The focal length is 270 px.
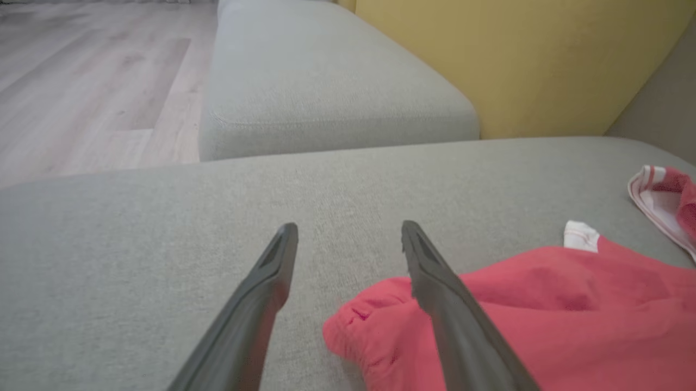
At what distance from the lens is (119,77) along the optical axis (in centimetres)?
122.6

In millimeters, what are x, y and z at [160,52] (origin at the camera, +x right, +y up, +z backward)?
(-1115, 923, -1523)

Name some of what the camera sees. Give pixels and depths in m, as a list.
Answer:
- yellow backrest (517, 54): 0.503 m
- wood floor (81, 81): 1.177 m

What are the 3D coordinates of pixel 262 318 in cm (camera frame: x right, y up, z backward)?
(-2.3, -2.9, -6.9)

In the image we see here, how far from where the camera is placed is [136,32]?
5.763 feet

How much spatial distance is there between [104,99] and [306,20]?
3.101 ft

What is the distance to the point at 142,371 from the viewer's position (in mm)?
137

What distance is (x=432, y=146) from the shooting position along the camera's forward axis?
1.182 feet

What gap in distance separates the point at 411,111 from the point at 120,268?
47.8 cm

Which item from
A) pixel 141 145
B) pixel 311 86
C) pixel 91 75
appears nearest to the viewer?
pixel 311 86

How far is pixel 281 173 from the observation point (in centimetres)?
28.1

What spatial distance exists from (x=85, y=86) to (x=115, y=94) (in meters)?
0.189

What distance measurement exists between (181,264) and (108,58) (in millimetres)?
1917

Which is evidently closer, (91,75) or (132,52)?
(91,75)

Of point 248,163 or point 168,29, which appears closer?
point 248,163

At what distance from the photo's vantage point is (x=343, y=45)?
2.101ft

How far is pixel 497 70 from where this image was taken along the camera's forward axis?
0.549m

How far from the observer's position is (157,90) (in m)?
1.172
